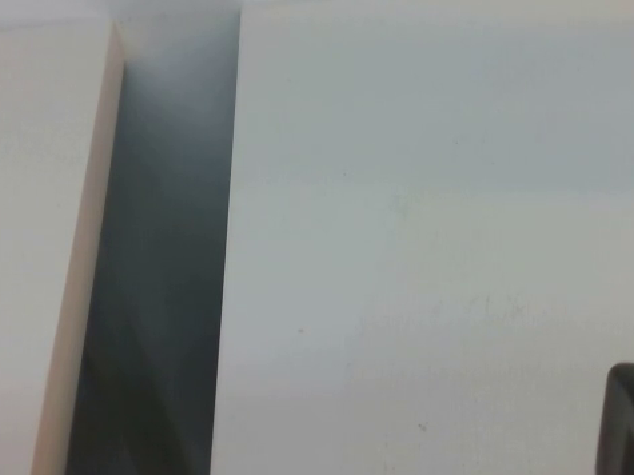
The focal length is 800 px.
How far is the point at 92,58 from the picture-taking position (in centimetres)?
64.1

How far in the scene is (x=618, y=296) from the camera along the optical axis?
36.8 cm

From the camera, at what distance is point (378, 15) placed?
58.8 cm

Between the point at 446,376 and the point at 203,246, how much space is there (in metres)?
0.474

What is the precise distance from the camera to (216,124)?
703 mm

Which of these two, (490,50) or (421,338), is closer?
(421,338)

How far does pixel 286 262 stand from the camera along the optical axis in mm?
425

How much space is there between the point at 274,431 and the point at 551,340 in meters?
0.129

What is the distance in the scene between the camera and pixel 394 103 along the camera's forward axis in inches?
19.84

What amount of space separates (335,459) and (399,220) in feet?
0.453

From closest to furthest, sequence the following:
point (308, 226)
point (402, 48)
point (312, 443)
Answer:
1. point (312, 443)
2. point (308, 226)
3. point (402, 48)

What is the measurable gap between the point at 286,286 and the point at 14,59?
1.212ft

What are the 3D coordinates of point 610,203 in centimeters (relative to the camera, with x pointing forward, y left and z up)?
(41.0, -15.1, 1.8)

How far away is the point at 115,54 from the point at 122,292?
288 millimetres

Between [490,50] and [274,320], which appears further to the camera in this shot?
[490,50]

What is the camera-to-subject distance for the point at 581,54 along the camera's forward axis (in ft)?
1.672

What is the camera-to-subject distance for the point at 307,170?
47.5 cm

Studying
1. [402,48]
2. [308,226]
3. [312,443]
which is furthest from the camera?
[402,48]

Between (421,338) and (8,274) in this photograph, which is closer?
(421,338)

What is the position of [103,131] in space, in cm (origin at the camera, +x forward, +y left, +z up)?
(58.4, 15.3, 7.6)

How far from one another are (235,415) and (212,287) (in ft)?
1.564

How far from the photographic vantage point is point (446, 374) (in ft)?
1.188

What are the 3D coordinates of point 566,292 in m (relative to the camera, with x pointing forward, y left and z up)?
(0.374, -0.117, -0.026)
